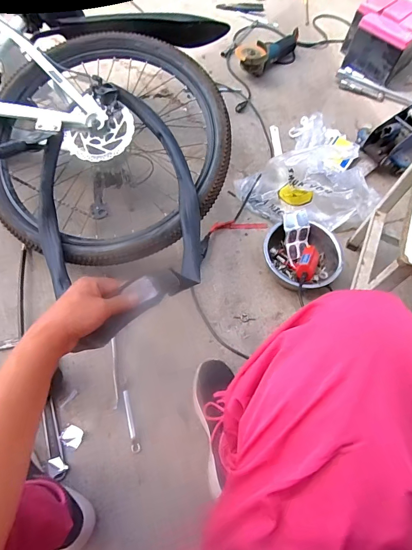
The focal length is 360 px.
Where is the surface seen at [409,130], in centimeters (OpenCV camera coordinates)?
(57.8, -40.9, 102.7)

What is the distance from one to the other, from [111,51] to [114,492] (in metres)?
0.973

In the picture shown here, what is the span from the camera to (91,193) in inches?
34.10

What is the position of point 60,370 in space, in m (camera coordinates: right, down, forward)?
(-0.279, 0.183, 0.694)

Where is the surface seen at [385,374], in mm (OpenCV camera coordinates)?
(138, 77, 278)

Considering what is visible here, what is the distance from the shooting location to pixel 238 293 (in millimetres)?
856

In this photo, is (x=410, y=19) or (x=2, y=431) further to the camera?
(x=410, y=19)

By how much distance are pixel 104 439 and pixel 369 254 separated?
64.1 cm

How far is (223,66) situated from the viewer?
1.259m

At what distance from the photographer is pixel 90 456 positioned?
66.1 centimetres

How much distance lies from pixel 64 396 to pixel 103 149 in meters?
0.518

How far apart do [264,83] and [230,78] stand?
119 millimetres

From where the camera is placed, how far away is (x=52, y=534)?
0.494 metres

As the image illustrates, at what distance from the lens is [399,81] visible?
1.391 metres

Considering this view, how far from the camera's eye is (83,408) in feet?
2.293

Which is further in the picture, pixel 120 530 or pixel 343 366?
pixel 120 530

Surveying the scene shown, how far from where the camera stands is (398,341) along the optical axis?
0.282m

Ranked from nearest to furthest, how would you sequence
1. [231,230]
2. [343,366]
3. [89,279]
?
[343,366], [89,279], [231,230]

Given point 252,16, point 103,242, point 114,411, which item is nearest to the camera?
point 114,411

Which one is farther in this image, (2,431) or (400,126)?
(400,126)

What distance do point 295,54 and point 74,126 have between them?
3.083 ft

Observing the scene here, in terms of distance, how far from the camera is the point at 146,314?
0.798m

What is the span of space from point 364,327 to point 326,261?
623mm
